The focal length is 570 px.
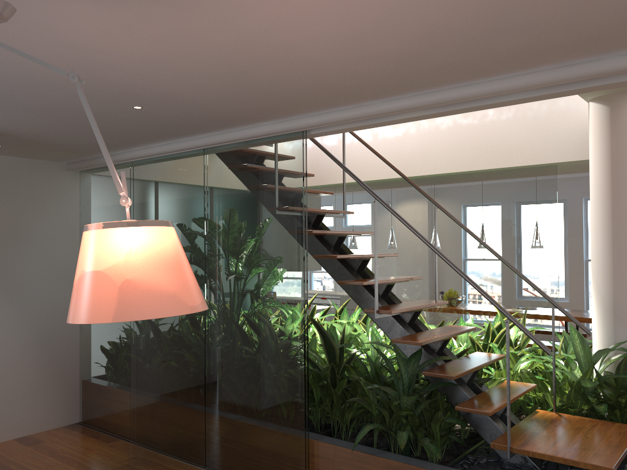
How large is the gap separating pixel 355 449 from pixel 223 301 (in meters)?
1.32

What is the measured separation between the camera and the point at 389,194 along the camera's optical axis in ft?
19.6

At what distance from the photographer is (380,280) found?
3.70 m

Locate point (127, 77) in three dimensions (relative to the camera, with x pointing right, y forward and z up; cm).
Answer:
(-85, 260, 72)

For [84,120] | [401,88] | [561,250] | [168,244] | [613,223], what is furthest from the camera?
[561,250]

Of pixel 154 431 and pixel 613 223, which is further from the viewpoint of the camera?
pixel 154 431

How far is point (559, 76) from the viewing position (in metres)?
2.45

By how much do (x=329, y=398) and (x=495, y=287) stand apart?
2.20 metres

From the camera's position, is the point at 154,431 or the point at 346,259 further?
the point at 154,431

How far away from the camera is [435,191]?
18.5 ft

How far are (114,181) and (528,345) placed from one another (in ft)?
14.6

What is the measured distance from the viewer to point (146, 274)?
1.36 meters

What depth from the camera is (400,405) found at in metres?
3.28

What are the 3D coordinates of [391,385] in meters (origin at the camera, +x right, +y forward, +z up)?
(0.52, 3.76, -1.00)

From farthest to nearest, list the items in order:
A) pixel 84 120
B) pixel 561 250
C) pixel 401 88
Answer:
1. pixel 561 250
2. pixel 84 120
3. pixel 401 88

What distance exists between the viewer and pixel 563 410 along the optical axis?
363 centimetres

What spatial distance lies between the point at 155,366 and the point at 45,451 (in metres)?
1.08

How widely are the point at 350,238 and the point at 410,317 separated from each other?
2.68 meters

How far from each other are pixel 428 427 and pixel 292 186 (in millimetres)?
1652

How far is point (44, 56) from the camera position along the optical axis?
230 centimetres

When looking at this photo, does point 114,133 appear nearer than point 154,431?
Yes

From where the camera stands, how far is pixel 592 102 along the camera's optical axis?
3.89 m

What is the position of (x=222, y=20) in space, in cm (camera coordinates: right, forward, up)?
(-31, 196, 74)
